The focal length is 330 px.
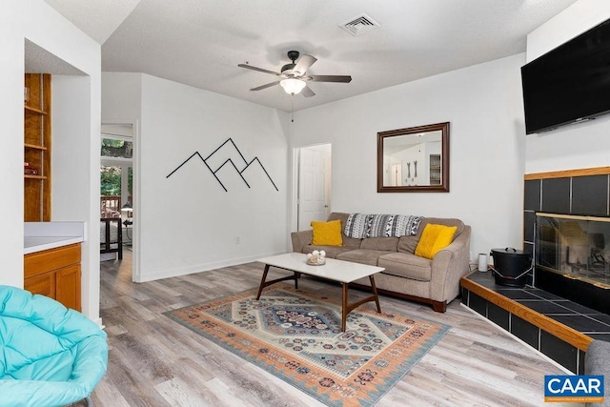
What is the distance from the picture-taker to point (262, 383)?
2014mm

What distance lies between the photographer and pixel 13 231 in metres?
1.92

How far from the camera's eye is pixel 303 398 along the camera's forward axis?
186cm

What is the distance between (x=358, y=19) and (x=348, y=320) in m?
2.70

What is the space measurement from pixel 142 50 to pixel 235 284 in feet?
9.59

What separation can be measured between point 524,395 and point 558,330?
1.95 ft

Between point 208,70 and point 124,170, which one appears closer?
point 208,70

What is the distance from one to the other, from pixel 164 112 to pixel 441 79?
3.72 metres

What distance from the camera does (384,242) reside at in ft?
14.3

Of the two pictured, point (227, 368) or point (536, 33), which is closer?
point (227, 368)

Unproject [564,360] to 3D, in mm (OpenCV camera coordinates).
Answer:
(1719, 1041, 2156)

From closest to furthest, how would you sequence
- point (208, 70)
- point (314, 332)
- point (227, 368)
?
point (227, 368) → point (314, 332) → point (208, 70)

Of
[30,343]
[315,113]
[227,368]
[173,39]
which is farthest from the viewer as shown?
[315,113]

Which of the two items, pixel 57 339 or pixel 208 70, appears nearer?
pixel 57 339

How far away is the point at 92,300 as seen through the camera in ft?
9.09

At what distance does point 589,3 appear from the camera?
2.50 m

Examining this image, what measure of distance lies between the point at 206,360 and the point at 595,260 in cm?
295

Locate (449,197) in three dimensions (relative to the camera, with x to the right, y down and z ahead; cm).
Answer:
(185, -7, 416)

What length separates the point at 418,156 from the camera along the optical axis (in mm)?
4434

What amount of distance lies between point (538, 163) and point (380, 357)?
2.32 m

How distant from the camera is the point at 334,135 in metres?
5.46

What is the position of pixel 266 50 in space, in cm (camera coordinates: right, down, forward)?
(-42, -164, 351)

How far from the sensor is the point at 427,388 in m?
1.96
